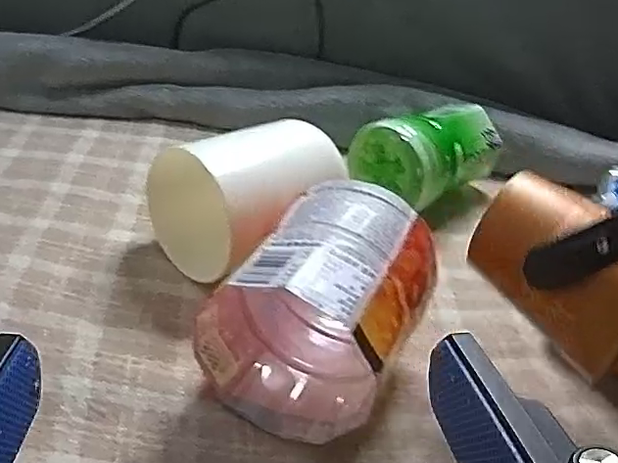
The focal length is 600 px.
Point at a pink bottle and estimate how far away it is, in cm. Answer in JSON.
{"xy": [293, 341], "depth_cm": 21.2}
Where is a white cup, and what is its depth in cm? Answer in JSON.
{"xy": [222, 190], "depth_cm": 28.6}
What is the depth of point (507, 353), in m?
0.30
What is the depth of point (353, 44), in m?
0.49
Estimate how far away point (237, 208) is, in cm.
28.8
